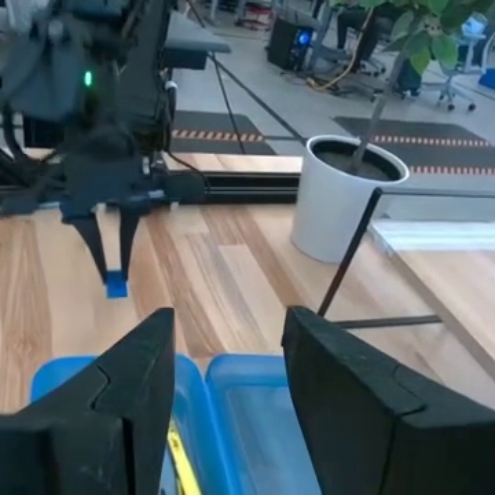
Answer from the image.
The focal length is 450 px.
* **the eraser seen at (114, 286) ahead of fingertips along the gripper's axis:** 316 mm
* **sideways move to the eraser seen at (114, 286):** Left by 86 mm
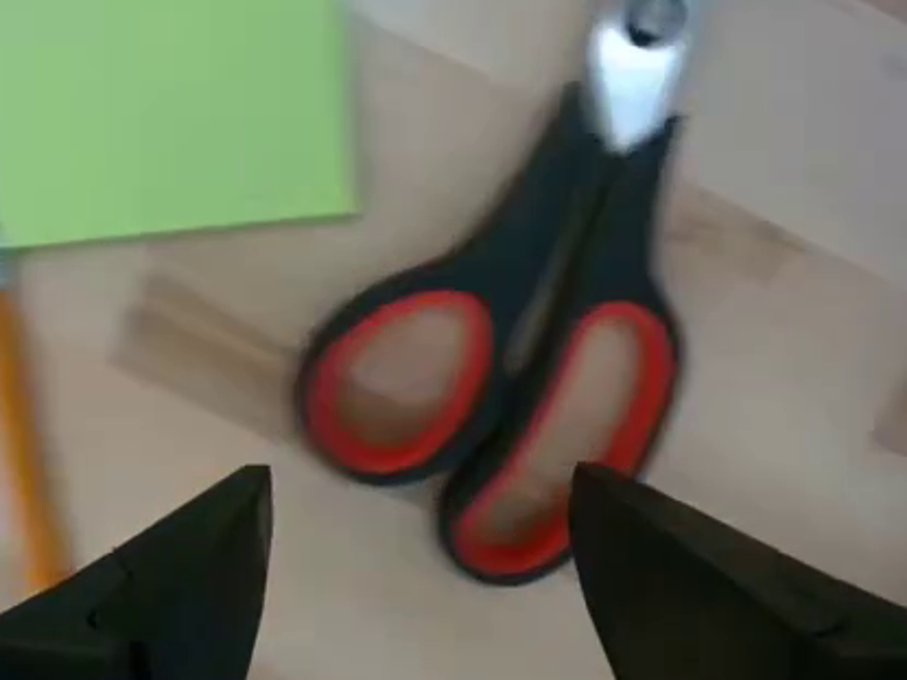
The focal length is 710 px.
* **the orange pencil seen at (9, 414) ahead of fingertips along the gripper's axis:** 48 mm
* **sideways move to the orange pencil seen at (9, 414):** Left by 88 mm
